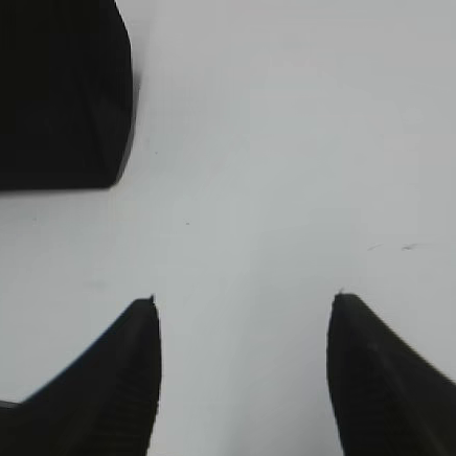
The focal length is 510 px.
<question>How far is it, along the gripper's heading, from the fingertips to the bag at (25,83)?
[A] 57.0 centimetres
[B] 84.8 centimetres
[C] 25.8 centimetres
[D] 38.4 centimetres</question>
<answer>[C]</answer>
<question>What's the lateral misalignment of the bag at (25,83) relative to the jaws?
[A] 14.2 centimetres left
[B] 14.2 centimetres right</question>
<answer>[A]</answer>
